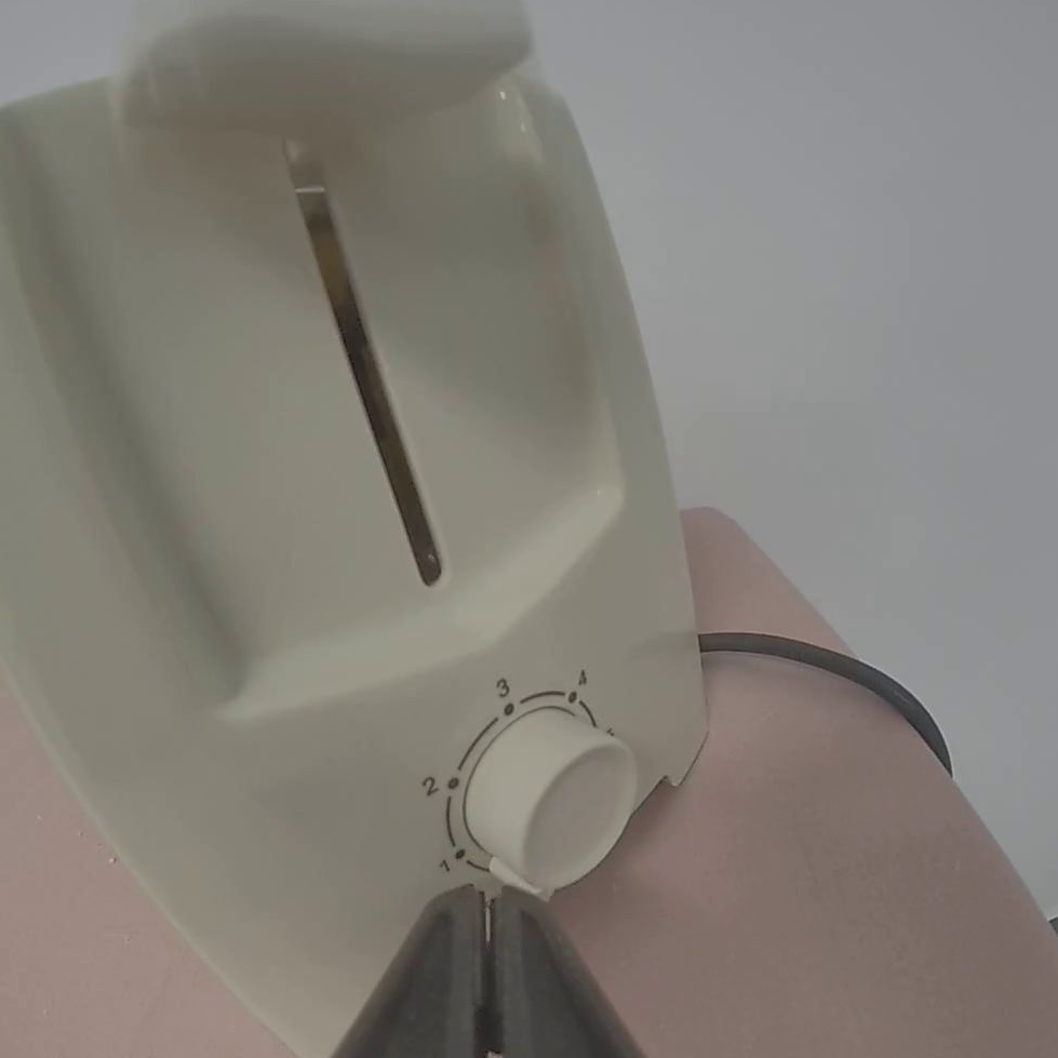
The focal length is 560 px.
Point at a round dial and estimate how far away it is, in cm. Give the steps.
Pixel: (554, 786)
Edges: (505, 876), (589, 724)
Span in the image = sqrt((589 - 505)**2 + (876 - 724)**2) = 174 px
True span ~ 2.7 cm
Depth = focal length * true span / span in the image = 560 * 2.7 / 174 = 8.7 cm
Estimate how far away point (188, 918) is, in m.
0.068
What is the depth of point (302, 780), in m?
0.072
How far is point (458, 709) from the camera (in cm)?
8.3
